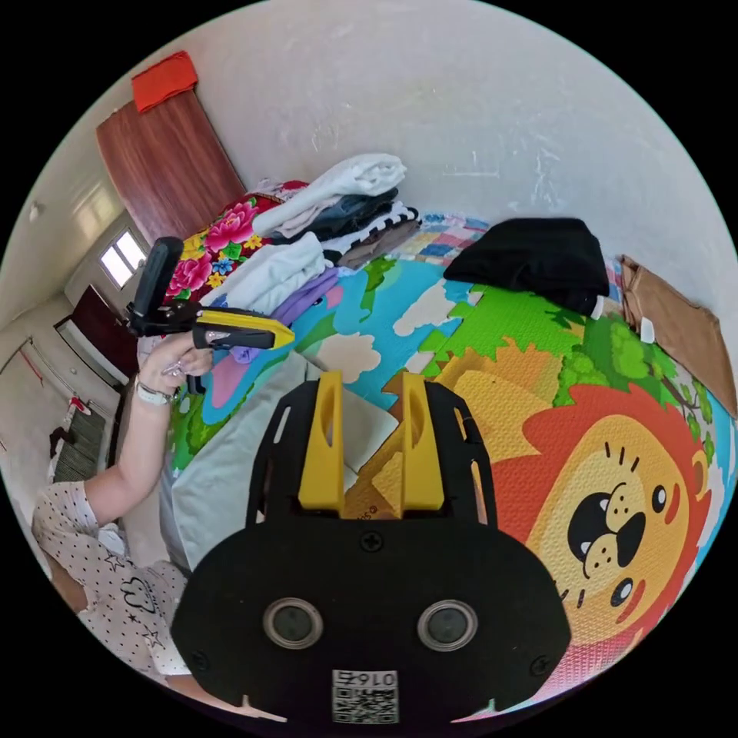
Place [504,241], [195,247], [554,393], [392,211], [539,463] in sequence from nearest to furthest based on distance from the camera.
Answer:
[539,463]
[554,393]
[504,241]
[392,211]
[195,247]

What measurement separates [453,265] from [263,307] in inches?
17.97

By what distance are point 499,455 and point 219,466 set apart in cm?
44.4

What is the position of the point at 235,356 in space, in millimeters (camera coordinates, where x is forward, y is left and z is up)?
(490, 338, 49)

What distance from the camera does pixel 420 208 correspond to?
2.404 ft

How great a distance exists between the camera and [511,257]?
1.046ft

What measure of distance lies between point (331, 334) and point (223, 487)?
370mm

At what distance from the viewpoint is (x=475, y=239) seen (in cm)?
57.8

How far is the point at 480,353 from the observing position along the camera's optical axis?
0.316m

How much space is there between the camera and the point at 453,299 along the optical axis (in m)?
0.413

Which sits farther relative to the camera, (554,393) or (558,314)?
(558,314)

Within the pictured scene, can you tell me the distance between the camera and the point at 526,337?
0.302m

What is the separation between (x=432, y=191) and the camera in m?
0.637

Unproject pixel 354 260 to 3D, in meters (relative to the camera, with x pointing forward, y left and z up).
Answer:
(0.584, 0.043, 0.337)

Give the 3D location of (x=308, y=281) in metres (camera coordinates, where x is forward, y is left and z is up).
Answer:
(0.552, 0.165, 0.257)

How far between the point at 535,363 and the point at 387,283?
0.392 m

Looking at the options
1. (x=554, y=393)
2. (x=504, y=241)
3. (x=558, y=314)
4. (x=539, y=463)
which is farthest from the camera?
(x=504, y=241)

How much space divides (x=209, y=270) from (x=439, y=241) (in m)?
0.961

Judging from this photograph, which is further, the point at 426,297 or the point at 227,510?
the point at 426,297

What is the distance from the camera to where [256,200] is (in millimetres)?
819

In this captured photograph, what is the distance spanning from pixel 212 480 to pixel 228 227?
116.1 cm

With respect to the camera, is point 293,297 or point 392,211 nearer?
point 293,297

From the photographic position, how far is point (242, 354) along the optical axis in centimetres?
49.4
